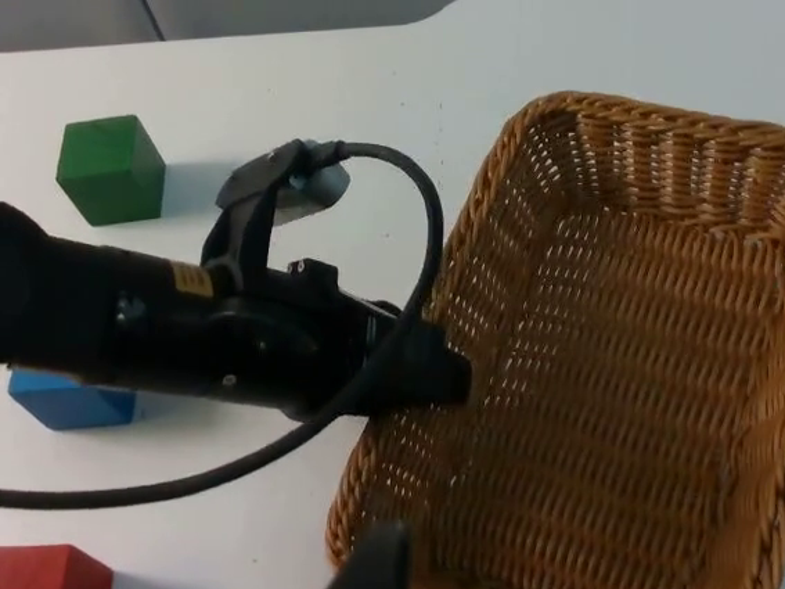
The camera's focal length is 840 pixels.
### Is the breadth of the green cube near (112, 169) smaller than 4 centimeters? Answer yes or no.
no

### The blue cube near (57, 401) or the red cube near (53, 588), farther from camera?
blue cube

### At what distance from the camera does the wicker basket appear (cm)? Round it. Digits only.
52

